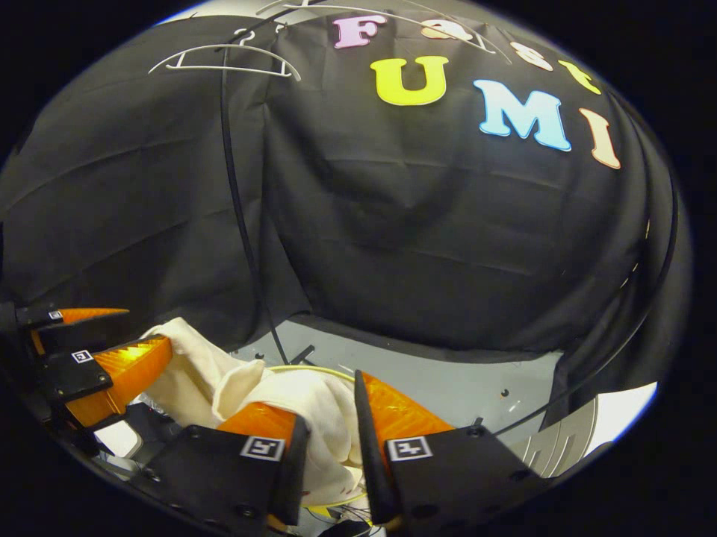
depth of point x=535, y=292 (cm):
72
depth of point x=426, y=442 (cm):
6
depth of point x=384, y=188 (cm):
64
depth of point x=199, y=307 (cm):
74
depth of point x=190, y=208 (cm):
60
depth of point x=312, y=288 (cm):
79
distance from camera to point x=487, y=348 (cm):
91
